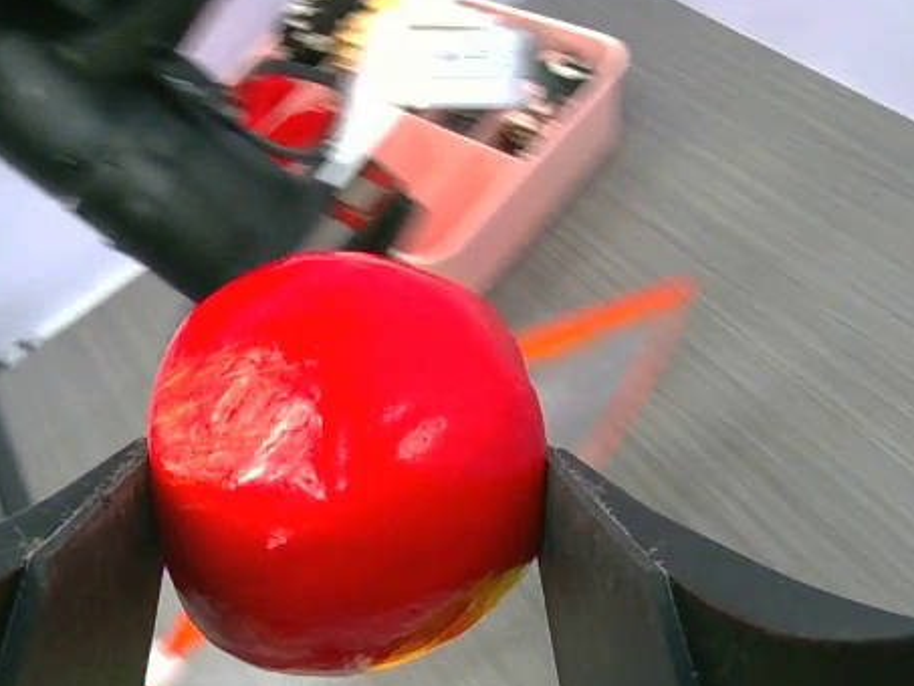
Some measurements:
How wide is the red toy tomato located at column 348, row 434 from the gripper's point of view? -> 65 mm
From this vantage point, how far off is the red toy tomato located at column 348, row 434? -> 118 mm
